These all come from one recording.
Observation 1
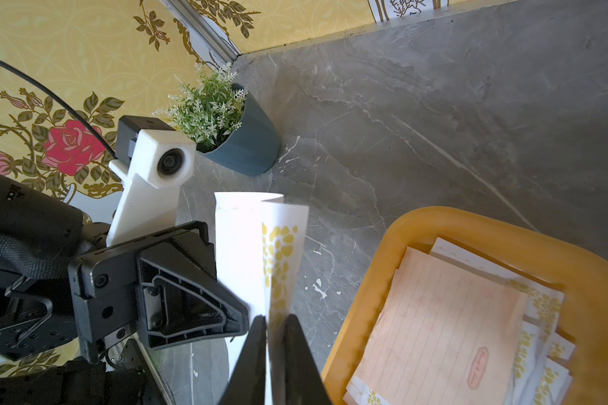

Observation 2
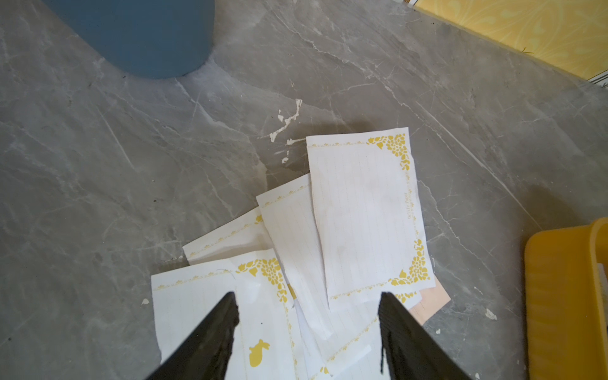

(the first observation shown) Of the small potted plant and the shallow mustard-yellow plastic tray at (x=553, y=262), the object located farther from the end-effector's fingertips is the small potted plant.
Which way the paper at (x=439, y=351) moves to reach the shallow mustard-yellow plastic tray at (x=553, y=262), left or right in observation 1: right.
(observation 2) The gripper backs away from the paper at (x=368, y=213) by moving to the left.
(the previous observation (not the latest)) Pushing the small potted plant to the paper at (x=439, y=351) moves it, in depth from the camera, closer
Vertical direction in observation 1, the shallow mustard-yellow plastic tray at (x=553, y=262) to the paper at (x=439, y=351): down.
